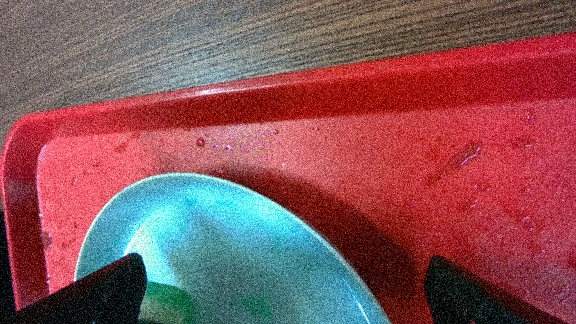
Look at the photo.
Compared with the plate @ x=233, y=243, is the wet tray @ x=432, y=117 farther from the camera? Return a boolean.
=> False
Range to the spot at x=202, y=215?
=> Roughly 13.4 centimeters.
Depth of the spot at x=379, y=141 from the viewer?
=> I'd say 10.7 centimeters.
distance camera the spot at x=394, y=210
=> Looks like 10.7 centimeters.
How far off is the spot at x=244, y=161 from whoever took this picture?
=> 13.2 centimeters or so.
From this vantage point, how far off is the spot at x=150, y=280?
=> Its depth is about 15.3 centimeters.
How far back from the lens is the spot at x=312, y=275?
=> 11.5 centimeters.
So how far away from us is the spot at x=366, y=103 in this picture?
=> The camera is 10.5 centimeters from the spot at x=366, y=103.
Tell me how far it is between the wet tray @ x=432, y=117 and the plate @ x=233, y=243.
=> About 9.4 centimeters, straight-line.
